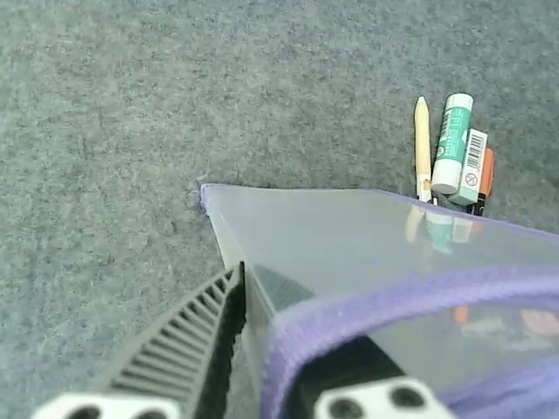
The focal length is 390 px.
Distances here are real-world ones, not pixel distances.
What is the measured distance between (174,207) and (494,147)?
0.267 m

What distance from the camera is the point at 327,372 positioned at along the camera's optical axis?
0.279 ft

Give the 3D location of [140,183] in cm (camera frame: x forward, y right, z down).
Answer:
(27.0, -9.4, -1.8)

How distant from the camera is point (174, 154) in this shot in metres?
0.279

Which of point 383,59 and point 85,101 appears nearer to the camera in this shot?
point 85,101

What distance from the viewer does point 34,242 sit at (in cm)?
24.9

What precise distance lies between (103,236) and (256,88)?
15.3 cm

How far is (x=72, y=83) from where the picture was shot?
274 mm

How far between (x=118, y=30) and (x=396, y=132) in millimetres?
225

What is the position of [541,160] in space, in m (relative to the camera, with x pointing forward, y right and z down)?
(0.342, 0.228, -0.043)

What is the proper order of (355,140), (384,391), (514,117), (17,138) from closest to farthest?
(384,391)
(17,138)
(355,140)
(514,117)

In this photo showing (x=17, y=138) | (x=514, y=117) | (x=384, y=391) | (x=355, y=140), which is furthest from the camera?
(x=514, y=117)

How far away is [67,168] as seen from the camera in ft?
0.860

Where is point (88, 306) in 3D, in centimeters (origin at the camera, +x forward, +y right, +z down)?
(24.8, -11.8, 6.0)

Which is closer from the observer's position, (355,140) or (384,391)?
(384,391)

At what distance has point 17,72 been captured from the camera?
269 mm

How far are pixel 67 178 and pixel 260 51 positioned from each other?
16.9 centimetres

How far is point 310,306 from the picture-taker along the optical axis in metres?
0.102

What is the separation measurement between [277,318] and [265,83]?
24.1 centimetres

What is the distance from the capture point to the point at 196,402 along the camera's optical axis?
78mm

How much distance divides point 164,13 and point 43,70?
0.096m

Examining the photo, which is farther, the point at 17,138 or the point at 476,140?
the point at 476,140

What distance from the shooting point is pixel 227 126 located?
0.291 metres
